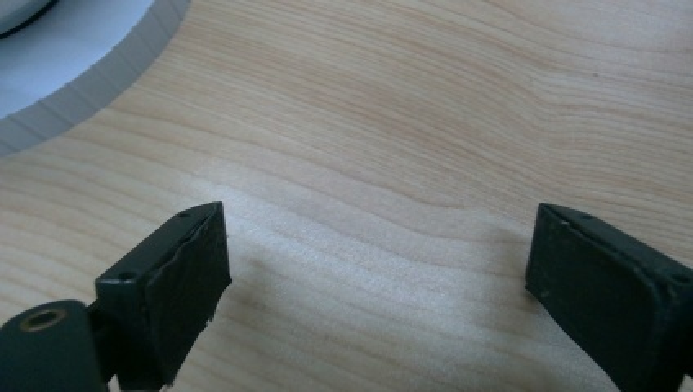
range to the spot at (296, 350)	4 in
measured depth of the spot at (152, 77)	5 in
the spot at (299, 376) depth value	4 in
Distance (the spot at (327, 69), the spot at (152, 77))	3 in
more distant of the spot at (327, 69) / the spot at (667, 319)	the spot at (327, 69)
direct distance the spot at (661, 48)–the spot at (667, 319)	5 in
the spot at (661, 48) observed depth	5 in
